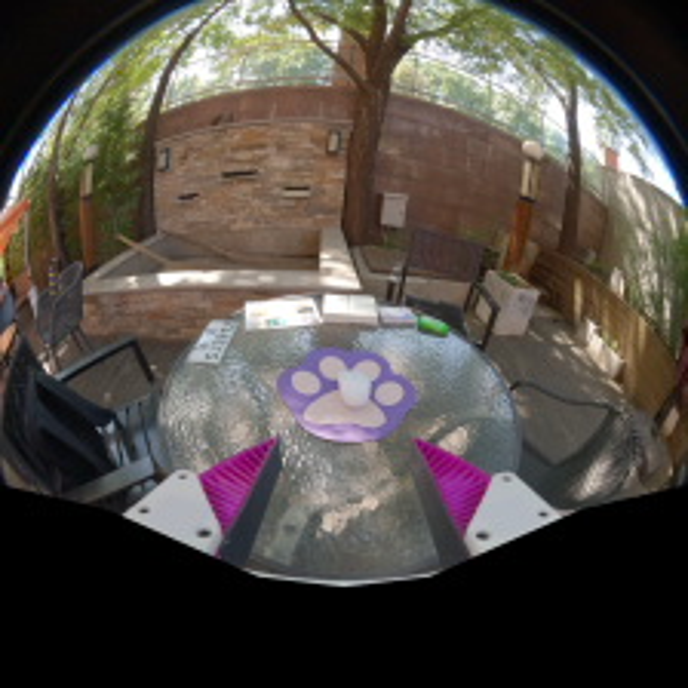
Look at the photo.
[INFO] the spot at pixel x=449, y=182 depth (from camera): 302 centimeters
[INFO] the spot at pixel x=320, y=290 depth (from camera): 157 centimeters
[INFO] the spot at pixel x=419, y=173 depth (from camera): 294 centimeters
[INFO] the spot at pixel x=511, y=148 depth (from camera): 258 centimeters
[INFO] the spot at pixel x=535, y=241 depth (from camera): 338 centimeters
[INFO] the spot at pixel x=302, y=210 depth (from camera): 297 centimeters
